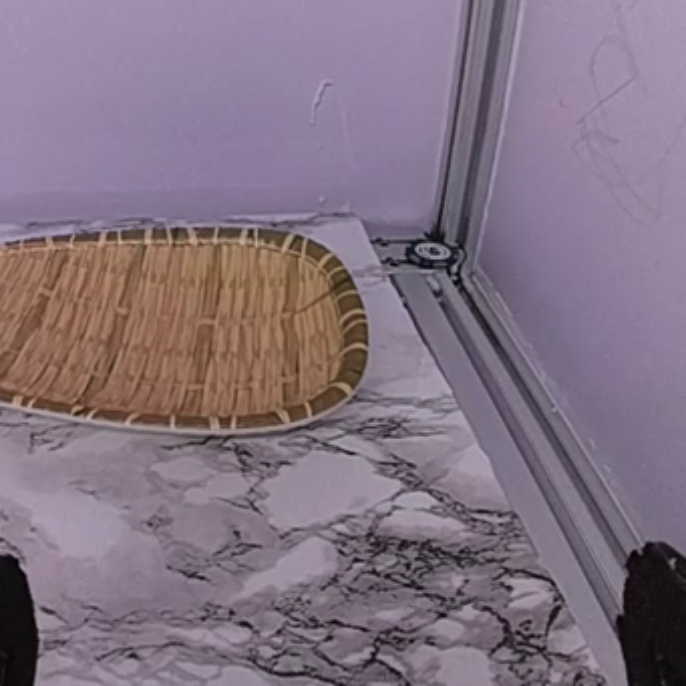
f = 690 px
What's the along-axis gap between the gripper tips and the marble (inches)? Number only.

3.8

